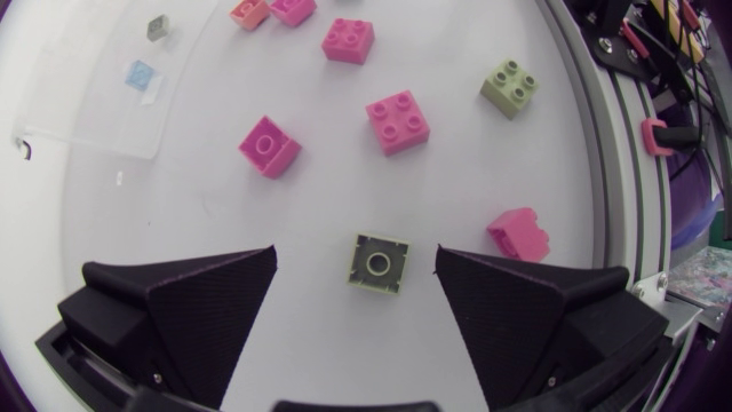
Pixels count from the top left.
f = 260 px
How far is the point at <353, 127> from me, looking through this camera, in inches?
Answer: approx. 7.1 inches
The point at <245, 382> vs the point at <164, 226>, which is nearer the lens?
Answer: the point at <245, 382>
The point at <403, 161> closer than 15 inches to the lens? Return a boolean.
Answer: true
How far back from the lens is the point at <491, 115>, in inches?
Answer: approx. 6.4 inches
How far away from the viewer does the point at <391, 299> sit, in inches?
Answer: approx. 6.2 inches
